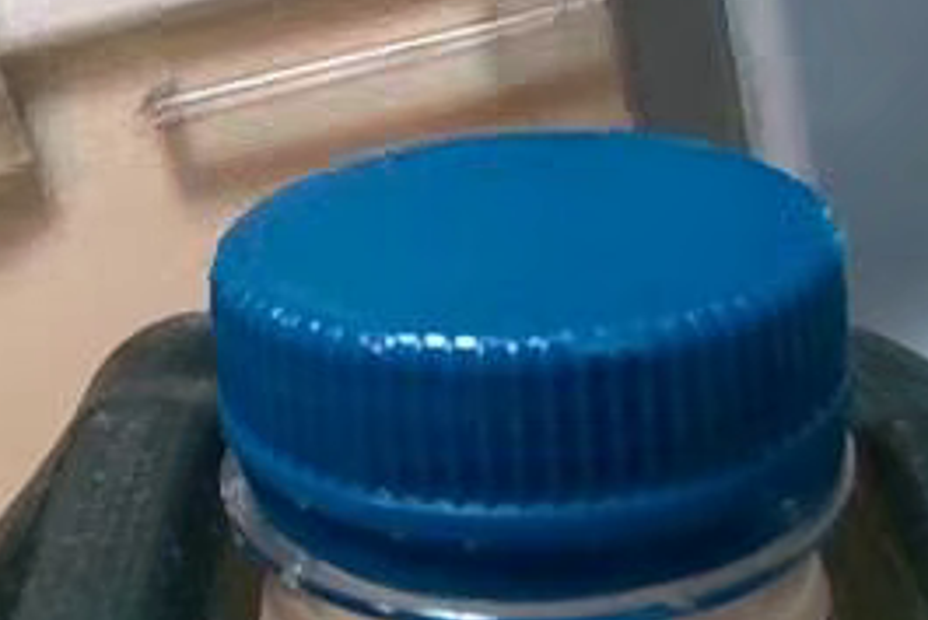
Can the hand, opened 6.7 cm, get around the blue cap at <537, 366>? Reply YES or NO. YES
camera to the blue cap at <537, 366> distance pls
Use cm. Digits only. 5.9
